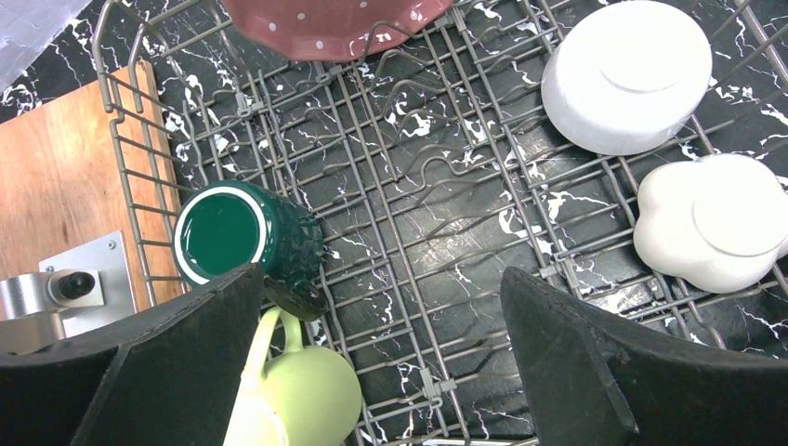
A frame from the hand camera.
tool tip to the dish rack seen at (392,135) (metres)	0.229
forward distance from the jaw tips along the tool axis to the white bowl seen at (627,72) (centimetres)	16.3
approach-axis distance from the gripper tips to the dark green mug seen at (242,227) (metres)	0.091
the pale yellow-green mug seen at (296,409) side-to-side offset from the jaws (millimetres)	left: 52
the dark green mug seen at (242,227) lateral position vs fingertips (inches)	left: 3.7
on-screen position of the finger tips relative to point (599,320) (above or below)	above
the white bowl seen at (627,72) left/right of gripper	right
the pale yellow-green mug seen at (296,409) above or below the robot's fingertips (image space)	below
